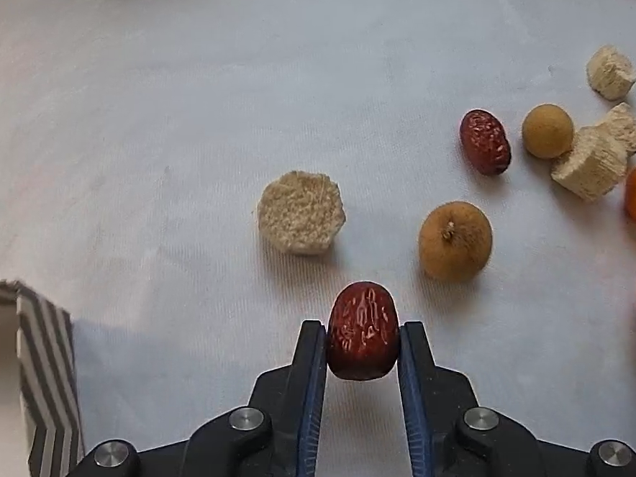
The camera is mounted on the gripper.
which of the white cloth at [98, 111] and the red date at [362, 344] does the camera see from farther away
white cloth
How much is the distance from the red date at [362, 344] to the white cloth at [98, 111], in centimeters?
15.6
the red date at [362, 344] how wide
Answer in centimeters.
1.9
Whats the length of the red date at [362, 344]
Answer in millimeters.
27
